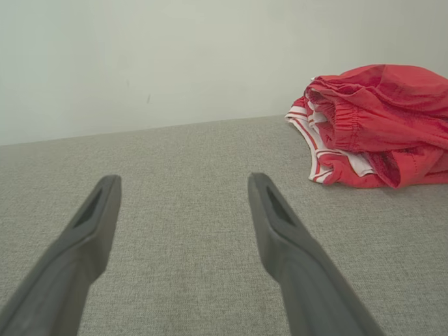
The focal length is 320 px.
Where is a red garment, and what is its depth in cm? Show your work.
Location: (434, 133)
Edge pixels: (435, 74), (439, 183)
Size in the image = √((439 - 435)² + (183 - 74)²) = 109 px
Real size ≈ 9.3 cm
Depth = focal length · real size / size in the image = 320 · 9.3 / 109 = 27.3 cm
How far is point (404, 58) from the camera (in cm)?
56.4
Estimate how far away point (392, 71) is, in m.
0.261
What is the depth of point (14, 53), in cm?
58.9
